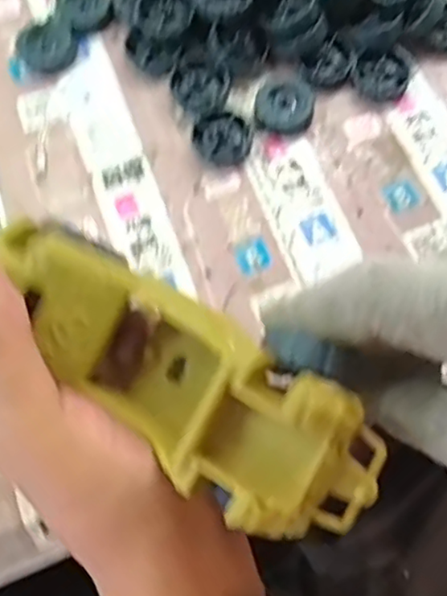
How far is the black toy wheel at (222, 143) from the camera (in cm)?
40.8
